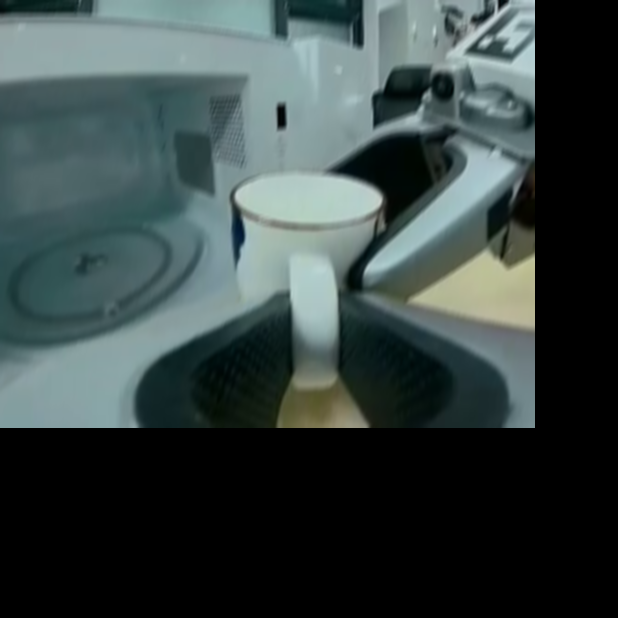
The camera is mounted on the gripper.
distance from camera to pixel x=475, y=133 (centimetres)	11
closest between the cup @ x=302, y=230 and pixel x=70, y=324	cup @ x=302, y=230
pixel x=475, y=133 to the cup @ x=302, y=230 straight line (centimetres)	10
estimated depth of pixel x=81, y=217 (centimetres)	39
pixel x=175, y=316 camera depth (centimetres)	22
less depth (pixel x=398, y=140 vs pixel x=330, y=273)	pixel x=330, y=273
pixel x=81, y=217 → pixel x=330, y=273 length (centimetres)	41
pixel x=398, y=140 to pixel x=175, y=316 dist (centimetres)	21
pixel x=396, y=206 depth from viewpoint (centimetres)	18
